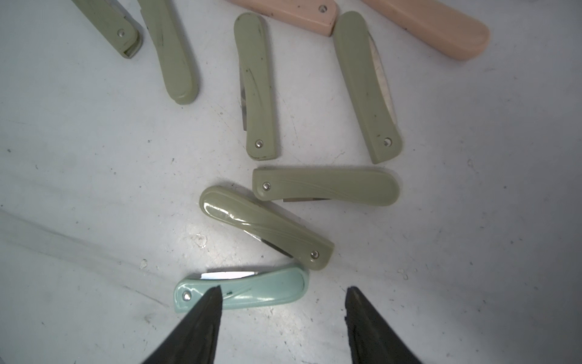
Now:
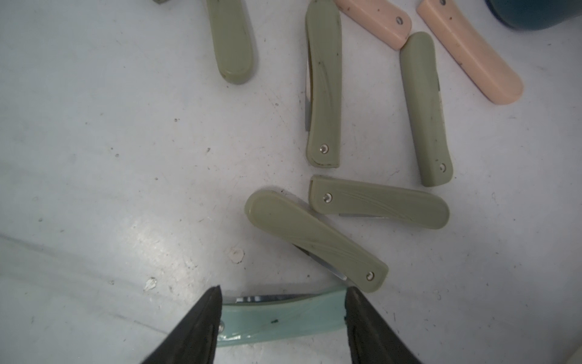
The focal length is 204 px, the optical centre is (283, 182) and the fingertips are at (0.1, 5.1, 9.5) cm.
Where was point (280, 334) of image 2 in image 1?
[235, 304]
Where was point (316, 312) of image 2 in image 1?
[266, 287]
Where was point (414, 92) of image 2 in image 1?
[347, 73]
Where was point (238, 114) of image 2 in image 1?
[192, 127]
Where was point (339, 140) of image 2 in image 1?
[278, 133]
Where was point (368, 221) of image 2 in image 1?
[315, 204]
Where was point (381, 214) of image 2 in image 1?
[322, 196]
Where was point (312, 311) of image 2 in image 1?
[263, 285]
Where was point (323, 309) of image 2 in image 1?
[273, 284]
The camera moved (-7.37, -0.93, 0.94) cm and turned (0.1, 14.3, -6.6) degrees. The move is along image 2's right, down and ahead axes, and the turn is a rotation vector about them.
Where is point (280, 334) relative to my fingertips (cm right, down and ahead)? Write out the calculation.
Same point in image 1: (235, 304)
Lens distortion: small
Corrected for the turn = (235, 304) rotated by (-0.1, -14.3, 6.6) degrees = (161, 308)
Disparity in x = 161 - 280 = -119 px
Pixels from centre = 161 - 283 = -122 px
Depth = (focal length * move right - pixels from centre * move ahead) / disparity = (204 * (-7.37) - (-122) * 0.94) / (-119) = (-1503.48 - (-114.68)) / (-119) = -1388.8 / (-119) = 11.7 cm
Right of the camera: about -0.2 cm
Down from the camera: about 8.2 cm
Offset = (right, down, depth) - fingertips = (-0.2, 8.2, 11.7) - (0.1, 5.1, 9.5) = (-0.3, 3.1, 2.2) cm
Between the fingers? no
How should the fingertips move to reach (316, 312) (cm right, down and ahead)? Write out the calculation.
Same point in image 1: (266, 287)
Lens distortion: small
Corrected for the turn = (266, 287) rotated by (-0.1, -14.3, 6.6) degrees = (199, 288)
Disparity in x = 199 - 316 = -117 px
Pixels from centre = 199 - 283 = -84 px
Depth = (focal length * move right - pixels from centre * move ahead) / disparity = (204 * (-7.37) - (-84) * 0.94) / (-117) = (-1503.48 - (-78.96)) / (-117) = -1424.52 / (-117) = 12.2 cm
Right of the camera: about 2.0 cm
Down from the camera: about 7.4 cm
Offset = (right, down, depth) - fingertips = (2.0, 7.4, 12.2) - (0.1, 5.1, 9.5) = (1.9, 2.3, 2.7) cm
Between the fingers? no
